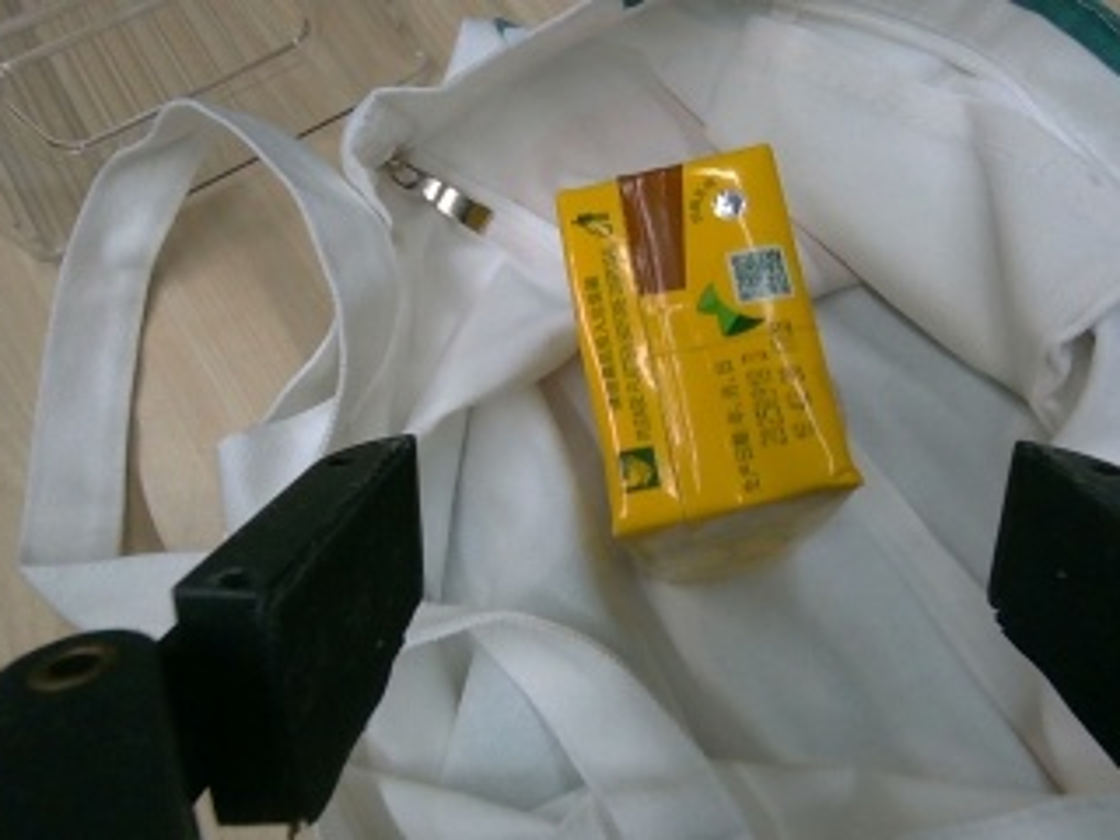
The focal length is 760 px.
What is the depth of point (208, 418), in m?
0.240
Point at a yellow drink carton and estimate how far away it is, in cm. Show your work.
Location: (698, 369)
Opposite edges: (591, 395), (822, 337)
Apparent size = √((822 − 591)² + (395 − 337)²) = 238 px
True size ≈ 3.9 cm
Distance = focal length × true size / apparent size = 760 × 3.9 / 238 = 12.5 cm
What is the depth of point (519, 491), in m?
0.217
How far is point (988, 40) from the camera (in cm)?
21.4
